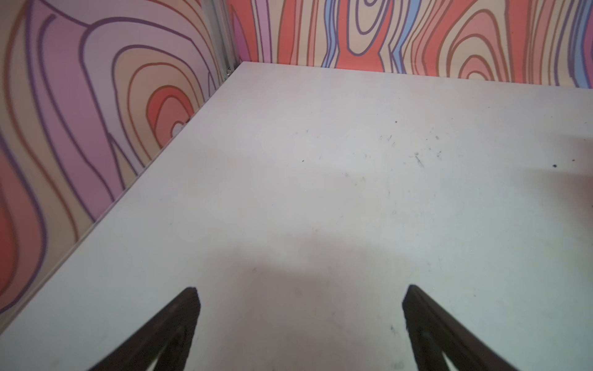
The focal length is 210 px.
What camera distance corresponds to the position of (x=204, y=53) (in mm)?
397

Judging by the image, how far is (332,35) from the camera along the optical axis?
388mm

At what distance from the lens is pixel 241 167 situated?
0.24 metres

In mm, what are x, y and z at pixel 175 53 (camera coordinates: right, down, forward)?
(-196, -194, 333)

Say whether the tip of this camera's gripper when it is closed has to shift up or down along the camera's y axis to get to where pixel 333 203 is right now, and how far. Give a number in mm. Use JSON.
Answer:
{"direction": "up", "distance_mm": 31}

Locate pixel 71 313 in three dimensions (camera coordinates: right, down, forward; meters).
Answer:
(-0.170, 0.092, 0.155)

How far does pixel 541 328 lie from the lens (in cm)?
14.1

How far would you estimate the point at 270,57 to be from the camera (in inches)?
17.35

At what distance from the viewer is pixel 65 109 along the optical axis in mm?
212

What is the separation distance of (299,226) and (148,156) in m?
0.27

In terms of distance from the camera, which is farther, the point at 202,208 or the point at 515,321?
the point at 202,208

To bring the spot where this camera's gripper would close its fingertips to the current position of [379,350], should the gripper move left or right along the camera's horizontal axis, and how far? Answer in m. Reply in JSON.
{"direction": "right", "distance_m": 0.055}

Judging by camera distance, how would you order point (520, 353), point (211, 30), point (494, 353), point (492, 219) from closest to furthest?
point (494, 353)
point (520, 353)
point (492, 219)
point (211, 30)

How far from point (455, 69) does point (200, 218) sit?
481 mm

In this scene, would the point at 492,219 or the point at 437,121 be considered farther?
the point at 437,121

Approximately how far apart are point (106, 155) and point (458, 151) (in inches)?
16.93

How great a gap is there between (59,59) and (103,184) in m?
0.13

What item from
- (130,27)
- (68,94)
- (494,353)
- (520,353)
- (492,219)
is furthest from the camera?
(130,27)

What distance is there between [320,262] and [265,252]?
0.05 metres

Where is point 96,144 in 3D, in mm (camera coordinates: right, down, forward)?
(-237, -42, 244)

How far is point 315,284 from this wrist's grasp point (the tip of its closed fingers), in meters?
0.07

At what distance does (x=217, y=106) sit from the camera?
12.83 inches

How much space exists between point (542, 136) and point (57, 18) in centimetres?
54.8

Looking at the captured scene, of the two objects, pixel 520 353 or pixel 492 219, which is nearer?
pixel 520 353

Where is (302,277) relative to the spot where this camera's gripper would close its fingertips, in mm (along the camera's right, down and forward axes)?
(5, 20, 72)

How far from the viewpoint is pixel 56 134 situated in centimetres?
20.9

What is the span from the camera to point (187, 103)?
37.1 cm
